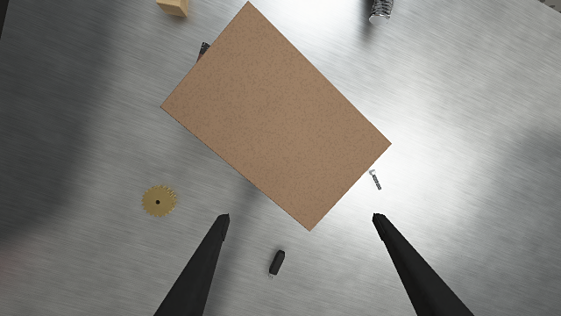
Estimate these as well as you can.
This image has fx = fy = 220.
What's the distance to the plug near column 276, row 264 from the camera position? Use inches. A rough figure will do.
Around 14 inches.
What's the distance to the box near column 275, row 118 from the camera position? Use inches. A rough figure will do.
Around 9 inches.
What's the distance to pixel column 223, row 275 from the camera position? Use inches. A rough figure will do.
Around 15 inches.
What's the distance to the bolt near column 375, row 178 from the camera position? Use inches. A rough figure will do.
Around 14 inches.
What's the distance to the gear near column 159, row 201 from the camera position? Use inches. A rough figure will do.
Around 13 inches.
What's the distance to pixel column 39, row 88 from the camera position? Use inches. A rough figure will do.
Around 12 inches.
